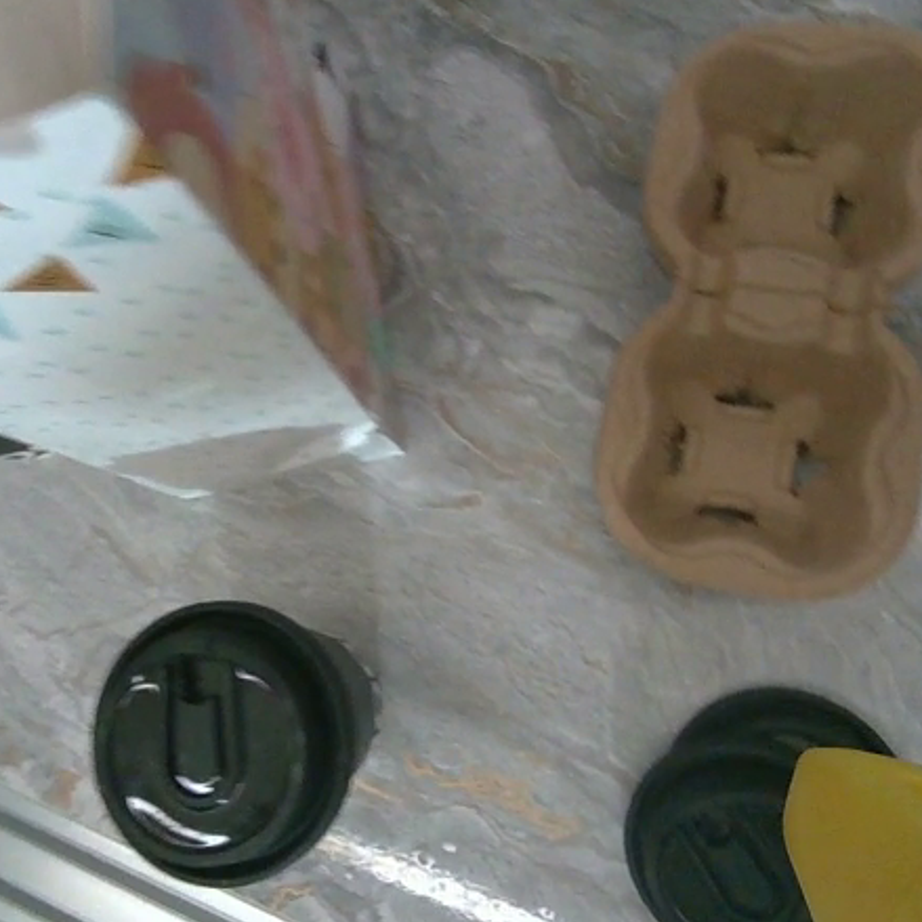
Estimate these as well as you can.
What's the planar correction from the current tool axis to the brown moulded cup carrier near x=784, y=297? 144 millimetres to the right; 9 millimetres up.
Would the hand remain short of the brown moulded cup carrier near x=784, y=297 following a 290 millimetres forward move along its axis? Answer yes or no. No.
